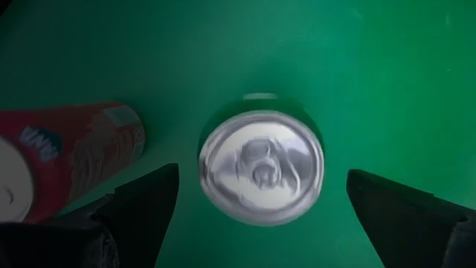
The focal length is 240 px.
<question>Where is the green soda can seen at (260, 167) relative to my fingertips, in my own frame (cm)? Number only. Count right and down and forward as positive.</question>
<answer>(-0.1, -0.9, -0.6)</answer>
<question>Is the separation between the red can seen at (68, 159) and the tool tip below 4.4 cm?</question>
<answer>no</answer>
